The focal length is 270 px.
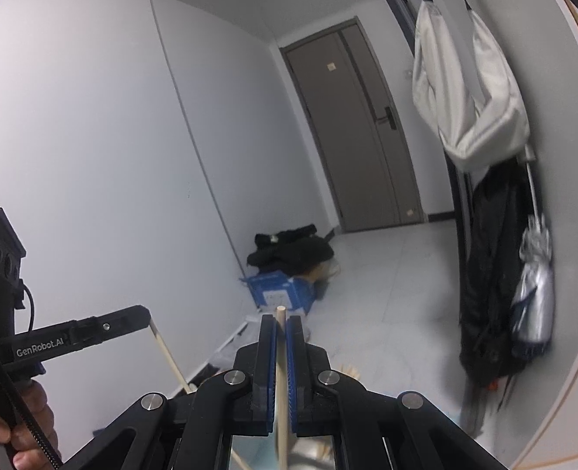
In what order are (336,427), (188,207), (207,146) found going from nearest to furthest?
(336,427)
(188,207)
(207,146)

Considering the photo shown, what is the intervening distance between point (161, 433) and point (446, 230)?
2316 mm

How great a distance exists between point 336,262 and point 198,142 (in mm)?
1251

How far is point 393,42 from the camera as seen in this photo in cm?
176.5

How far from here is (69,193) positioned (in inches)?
30.19

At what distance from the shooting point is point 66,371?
62.9cm

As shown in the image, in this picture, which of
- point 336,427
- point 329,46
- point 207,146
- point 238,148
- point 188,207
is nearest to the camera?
point 336,427

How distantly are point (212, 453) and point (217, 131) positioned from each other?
1.69 meters

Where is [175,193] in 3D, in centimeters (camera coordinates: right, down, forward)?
(-55.1, -21.0, 121.4)

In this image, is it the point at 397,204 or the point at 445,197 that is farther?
the point at 397,204

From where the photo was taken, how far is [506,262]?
0.32m

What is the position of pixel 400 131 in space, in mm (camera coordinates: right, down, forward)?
(975, -919, 2095)

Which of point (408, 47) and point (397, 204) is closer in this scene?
point (408, 47)

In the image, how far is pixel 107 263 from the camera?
880 mm

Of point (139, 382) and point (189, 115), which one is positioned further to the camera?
point (189, 115)

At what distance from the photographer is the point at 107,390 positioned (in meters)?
0.74

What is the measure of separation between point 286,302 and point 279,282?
142 mm

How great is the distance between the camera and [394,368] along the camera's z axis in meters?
0.91

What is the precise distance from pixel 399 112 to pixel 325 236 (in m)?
1.35

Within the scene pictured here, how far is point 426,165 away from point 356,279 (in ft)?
4.10

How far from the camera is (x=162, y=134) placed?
1182 millimetres

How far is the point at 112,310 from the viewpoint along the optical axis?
858 mm

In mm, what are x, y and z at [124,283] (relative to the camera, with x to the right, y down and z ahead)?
(-666, 186, 924)
